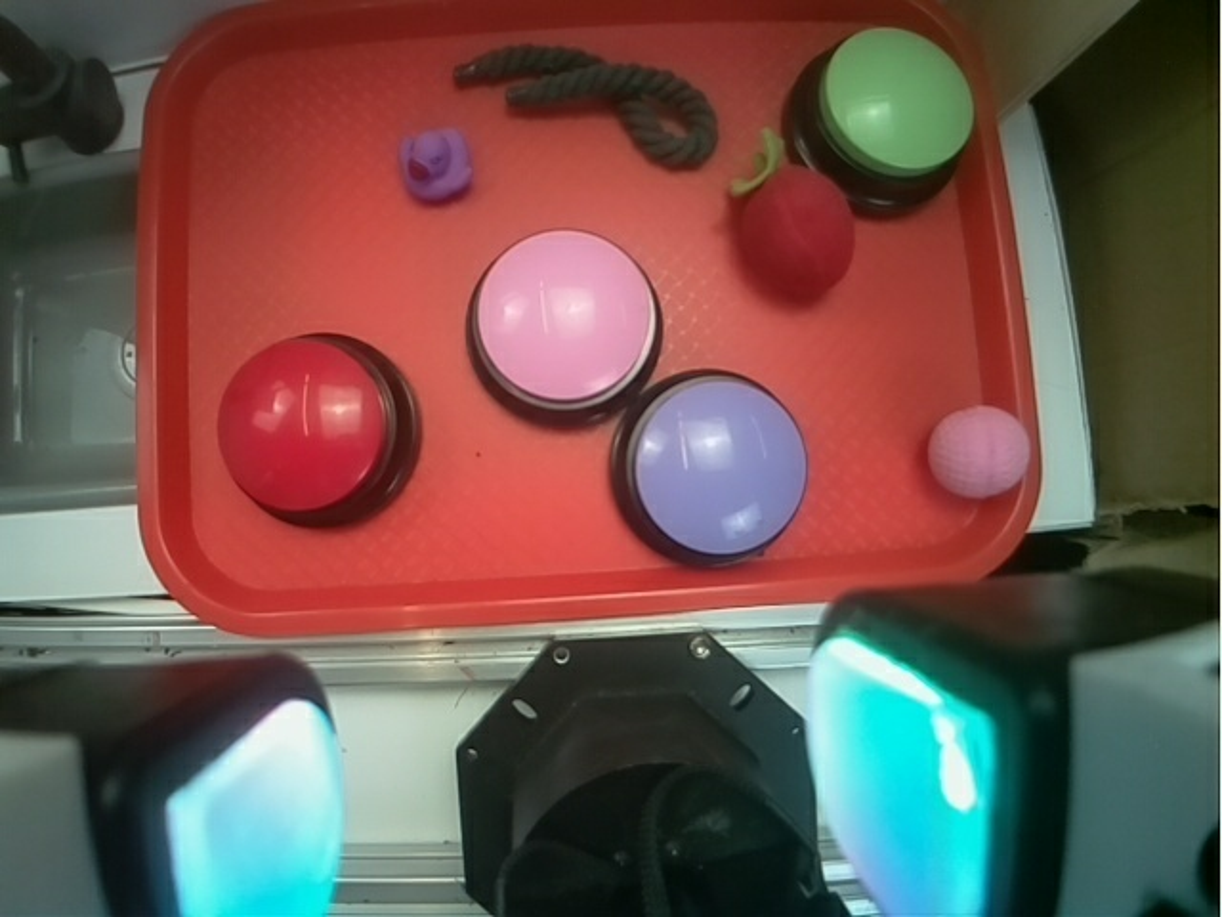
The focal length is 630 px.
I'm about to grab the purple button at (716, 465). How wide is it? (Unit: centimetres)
8.1 cm
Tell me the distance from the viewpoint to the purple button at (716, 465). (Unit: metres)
0.260 m
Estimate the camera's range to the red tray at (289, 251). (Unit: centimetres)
29.0 cm
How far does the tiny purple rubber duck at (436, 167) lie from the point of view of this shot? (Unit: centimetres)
27.9 cm
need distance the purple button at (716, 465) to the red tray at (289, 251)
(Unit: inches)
8.7 in
